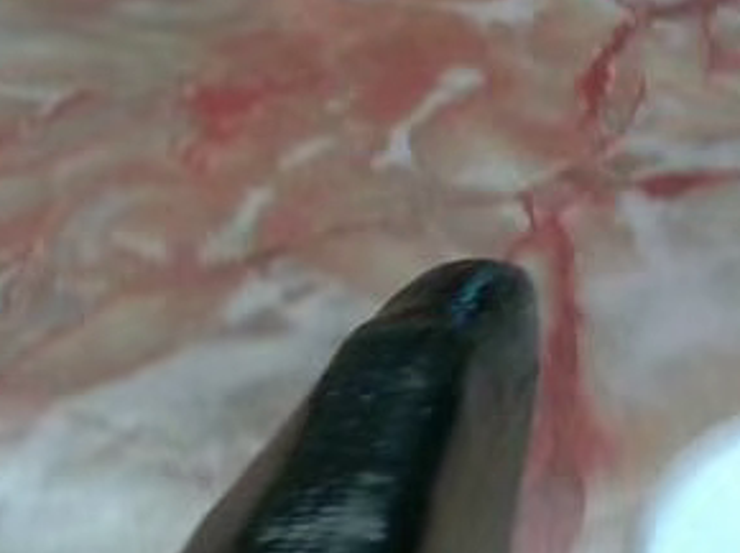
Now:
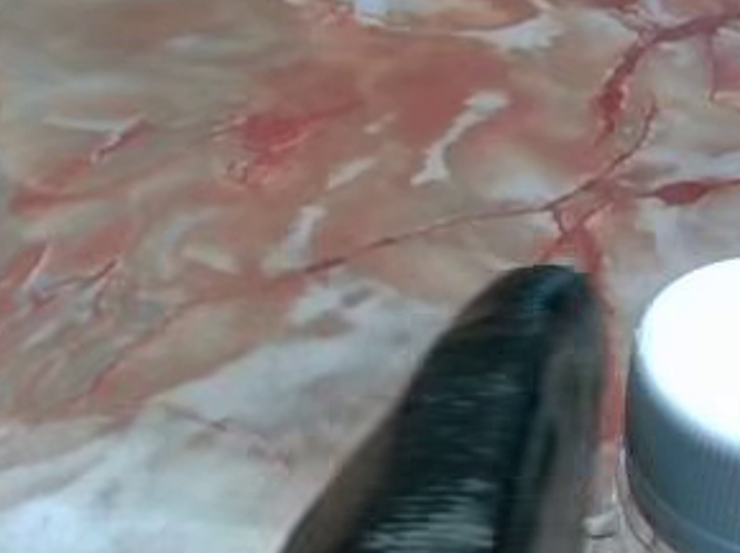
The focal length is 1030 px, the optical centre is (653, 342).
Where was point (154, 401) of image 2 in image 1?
[59, 406]
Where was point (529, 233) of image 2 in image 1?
[496, 224]
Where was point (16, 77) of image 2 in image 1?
out of view
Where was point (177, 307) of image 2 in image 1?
[97, 298]
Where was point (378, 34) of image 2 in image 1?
[350, 3]
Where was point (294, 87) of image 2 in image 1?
[253, 58]
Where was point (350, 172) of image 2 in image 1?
[305, 152]
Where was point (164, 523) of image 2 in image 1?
[54, 551]
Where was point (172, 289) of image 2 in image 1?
[94, 278]
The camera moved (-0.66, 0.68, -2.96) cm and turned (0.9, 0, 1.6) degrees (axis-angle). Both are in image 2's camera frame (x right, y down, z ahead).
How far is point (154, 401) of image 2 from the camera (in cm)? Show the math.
Match in image 1: (59, 406)
Lens distortion: small
Corrected for the turn = (59, 406) rotated by (-0.9, 0, -1.6) degrees = (61, 439)
Disparity in x = 61 - 154 = -93 px
Pixels from centre = 61 - 653 = -592 px
Depth = (focal length * move right - pixels from centre * move ahead) / disparity = (1030 * (-0.66) - (-592) * (-2.96)) / (-93) = (-679.8 - 1752.32) / (-93) = -2432.12 / (-93) = 26.2 cm
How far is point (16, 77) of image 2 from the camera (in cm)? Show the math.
Match in image 1: out of view, so can't triangulate
Estimated depth: about 39.0 cm
